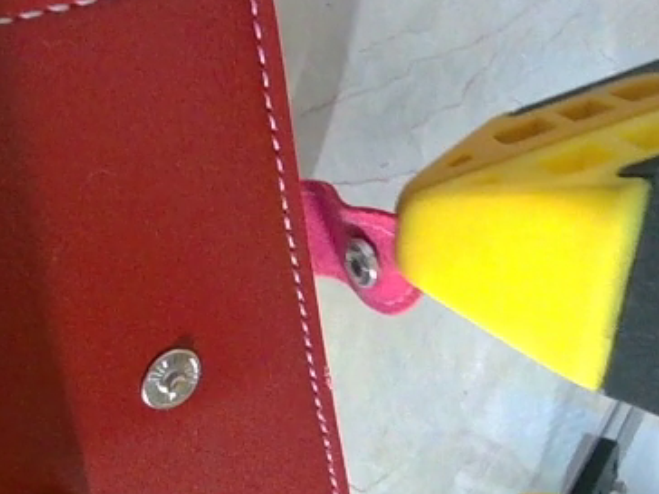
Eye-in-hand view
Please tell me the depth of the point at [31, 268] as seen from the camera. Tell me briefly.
79 millimeters from the camera.
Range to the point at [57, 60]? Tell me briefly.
Maybe 77 millimeters.
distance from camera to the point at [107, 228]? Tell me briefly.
Around 85 millimeters.
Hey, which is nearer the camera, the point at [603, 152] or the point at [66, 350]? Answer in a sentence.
The point at [66, 350] is closest.
